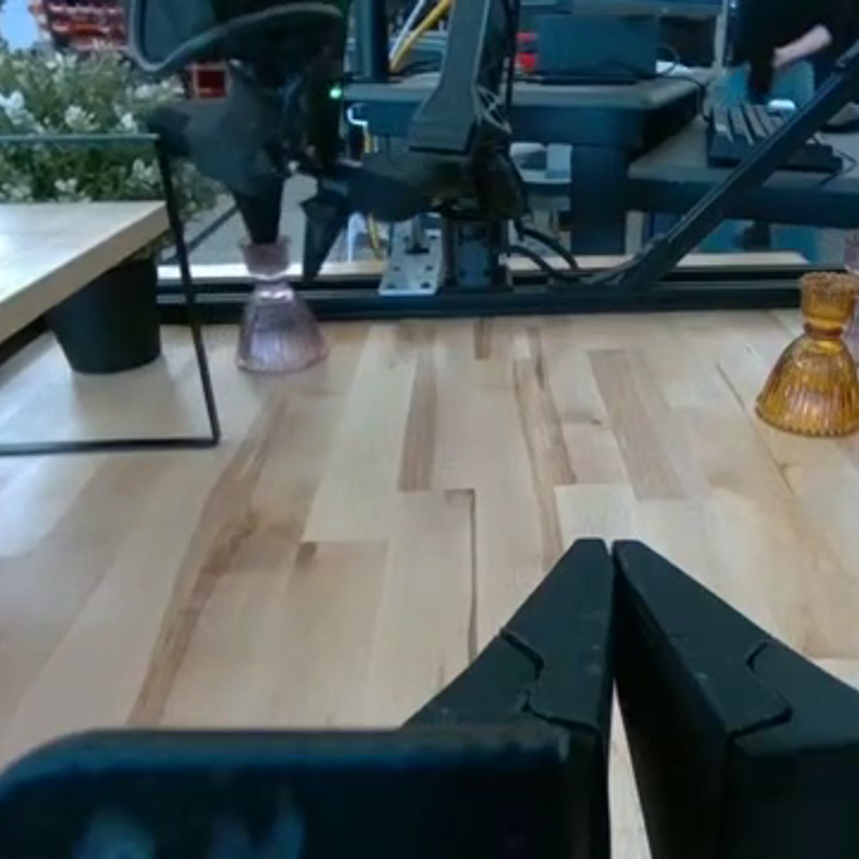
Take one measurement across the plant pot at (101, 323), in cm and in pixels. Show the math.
Actual span ~ 7.5 cm
Edge pixels: (63, 349), (157, 302)
Apparent span = sqrt((157 - 63)**2 + (349 - 302)**2) = 105 px
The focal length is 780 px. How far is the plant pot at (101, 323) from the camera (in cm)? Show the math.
Distance = focal length * actual span / apparent span = 780 * 7.5 / 105 = 55.7 cm
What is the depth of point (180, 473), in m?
0.447
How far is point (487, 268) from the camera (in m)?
0.671
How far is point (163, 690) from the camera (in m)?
0.304
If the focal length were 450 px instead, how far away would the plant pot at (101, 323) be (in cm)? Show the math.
Distance = focal length * actual span / apparent span = 450 * 7.5 / 105 = 32.1 cm
